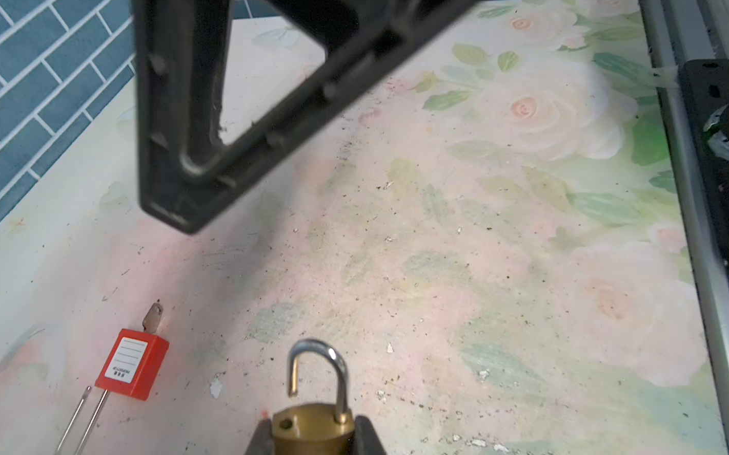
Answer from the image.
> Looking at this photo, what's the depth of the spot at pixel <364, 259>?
30.3 centimeters
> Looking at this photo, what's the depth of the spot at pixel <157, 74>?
6.5 centimeters
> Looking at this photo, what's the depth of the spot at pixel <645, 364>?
24.4 centimeters
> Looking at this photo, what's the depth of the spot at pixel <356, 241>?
31.5 centimeters
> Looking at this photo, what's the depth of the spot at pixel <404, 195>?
33.8 centimeters
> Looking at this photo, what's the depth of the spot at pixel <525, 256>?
29.2 centimeters
